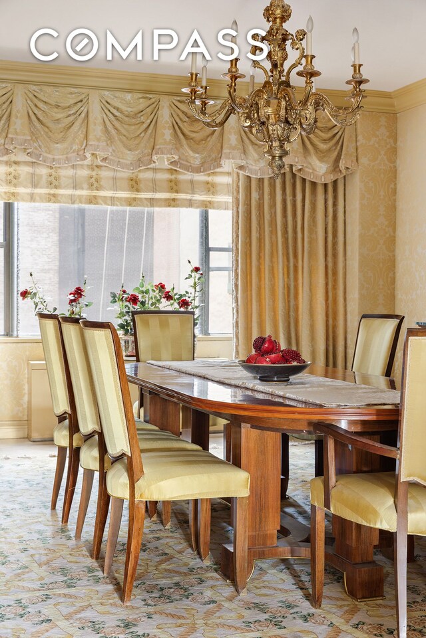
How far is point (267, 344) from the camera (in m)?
3.199
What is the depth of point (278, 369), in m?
3.176
